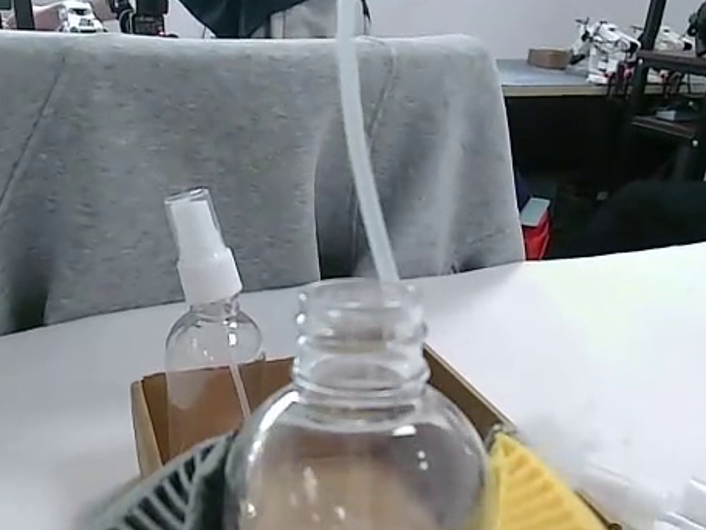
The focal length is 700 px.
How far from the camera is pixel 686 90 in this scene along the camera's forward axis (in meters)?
1.879

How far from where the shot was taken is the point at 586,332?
472 millimetres

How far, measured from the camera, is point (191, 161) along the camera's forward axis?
47.9cm

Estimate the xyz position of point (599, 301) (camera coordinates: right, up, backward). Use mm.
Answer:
(179, -27, -518)

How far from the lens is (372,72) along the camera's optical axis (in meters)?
0.517

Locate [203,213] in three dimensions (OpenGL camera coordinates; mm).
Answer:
(-63, 22, -291)

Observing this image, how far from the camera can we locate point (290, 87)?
483 millimetres

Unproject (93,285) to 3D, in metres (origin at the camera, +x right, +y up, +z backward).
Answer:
(-0.185, -0.015, -0.490)

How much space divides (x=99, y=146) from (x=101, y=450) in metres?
0.203

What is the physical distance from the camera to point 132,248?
0.488m

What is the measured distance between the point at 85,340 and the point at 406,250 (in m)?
0.259

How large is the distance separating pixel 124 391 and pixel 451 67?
33.6 centimetres

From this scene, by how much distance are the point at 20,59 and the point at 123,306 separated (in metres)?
0.175

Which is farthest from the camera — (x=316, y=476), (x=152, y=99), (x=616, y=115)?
(x=616, y=115)

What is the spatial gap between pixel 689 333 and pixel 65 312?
426mm

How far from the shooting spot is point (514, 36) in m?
3.101

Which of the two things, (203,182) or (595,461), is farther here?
(203,182)

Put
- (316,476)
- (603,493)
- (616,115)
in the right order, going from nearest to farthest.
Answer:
(316,476), (603,493), (616,115)

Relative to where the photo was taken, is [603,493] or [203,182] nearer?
[603,493]

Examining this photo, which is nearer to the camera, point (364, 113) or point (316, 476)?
point (316, 476)

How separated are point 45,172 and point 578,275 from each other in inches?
15.73

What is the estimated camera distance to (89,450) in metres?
0.355

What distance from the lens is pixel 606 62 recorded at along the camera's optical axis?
198.1cm
